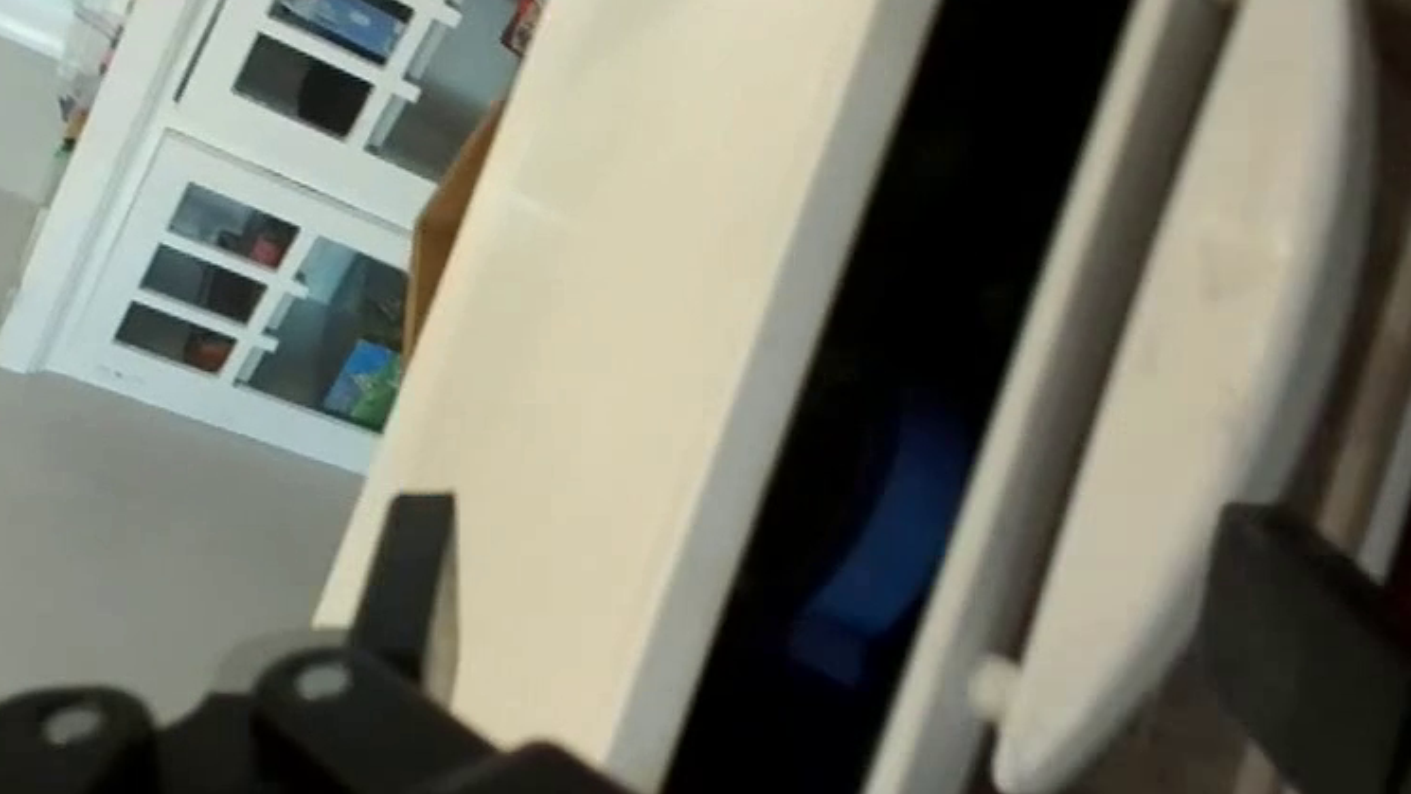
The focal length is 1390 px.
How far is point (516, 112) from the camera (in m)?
0.476
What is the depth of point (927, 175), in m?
0.393
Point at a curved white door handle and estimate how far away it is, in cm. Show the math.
Pixel: (1203, 332)
Edge pixels: (1125, 327), (1328, 395)
Span in the image = √((1328 - 1125)² + (395 - 327)²) = 214 px
Actual span ≈ 2.8 cm
Depth = focal length × actual span / span in the image = 1390 × 2.8 / 214 = 18.2 cm
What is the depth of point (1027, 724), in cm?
19.1
